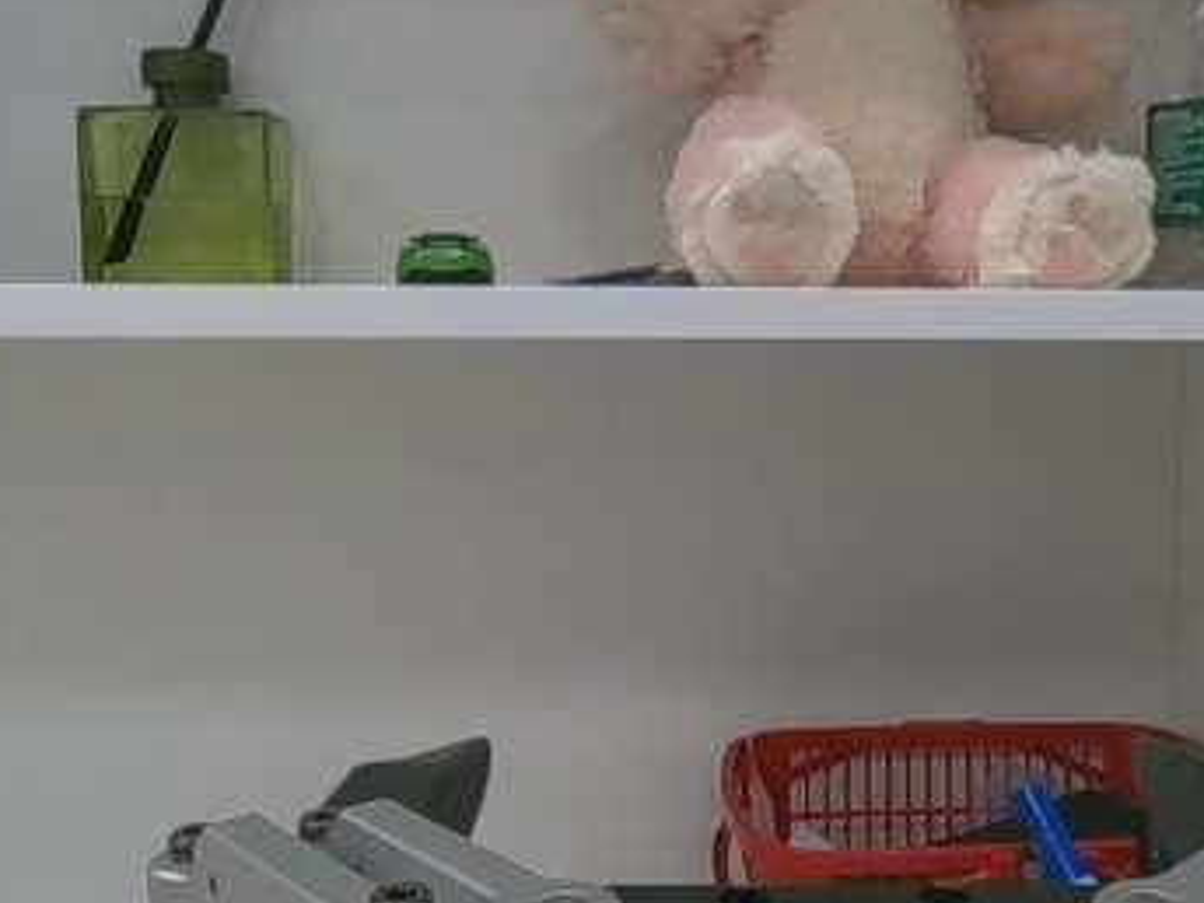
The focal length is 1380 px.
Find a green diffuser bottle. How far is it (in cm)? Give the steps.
Location: (183, 176)
Opposite edges: (78, 164), (288, 164)
Size in pixels = 288 − 78 = 210 px
True size ≈ 9.8 cm
Depth = focal length × true size / size in pixels = 1380 × 9.8 / 210 = 64.4 cm
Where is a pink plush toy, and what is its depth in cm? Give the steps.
Location: (873, 71)
Opposite edges: (607, 10), (1104, 10)
Size in pixels = 1104 − 607 = 497 px
True size ≈ 22.7 cm
Depth = focal length × true size / size in pixels = 1380 × 22.7 / 497 = 63.0 cm
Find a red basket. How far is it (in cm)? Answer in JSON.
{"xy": [827, 806], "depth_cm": 74.2}
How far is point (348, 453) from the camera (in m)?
0.71
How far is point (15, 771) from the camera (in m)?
0.72
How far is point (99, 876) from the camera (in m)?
0.73
